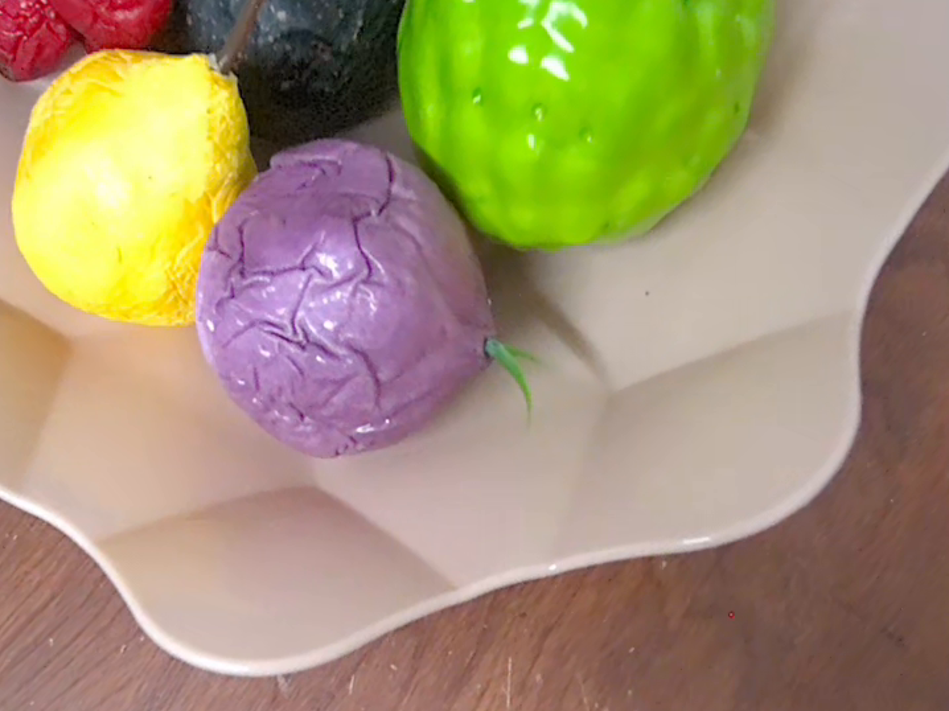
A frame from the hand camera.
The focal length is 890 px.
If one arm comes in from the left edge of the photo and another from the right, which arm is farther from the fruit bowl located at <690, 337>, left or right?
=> left
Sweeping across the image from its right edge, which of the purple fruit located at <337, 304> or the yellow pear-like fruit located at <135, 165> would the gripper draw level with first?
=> the purple fruit
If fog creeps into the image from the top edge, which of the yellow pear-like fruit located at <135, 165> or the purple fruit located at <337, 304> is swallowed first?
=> the yellow pear-like fruit
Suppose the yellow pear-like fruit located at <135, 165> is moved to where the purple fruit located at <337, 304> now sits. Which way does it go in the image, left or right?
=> right
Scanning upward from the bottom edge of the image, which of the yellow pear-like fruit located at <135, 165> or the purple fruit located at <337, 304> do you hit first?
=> the purple fruit
